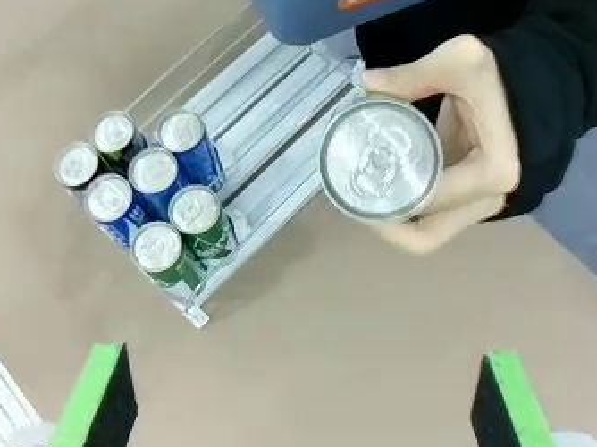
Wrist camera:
Question: Let me know the depth of the held green can located at (379,160). Use cm.
Answer: ~33.2 centimetres

Question: Could you estimate how far the point at (379,387) is from the camera? Use cm.
Answer: ~69.9 centimetres

Question: In terms of depth, which comes first from the camera: the point at (397,167) or the point at (302,347)?
Answer: the point at (397,167)

Question: Does the camera see the point at (247,84) from a shorter distance than the point at (596,335)?
Answer: no

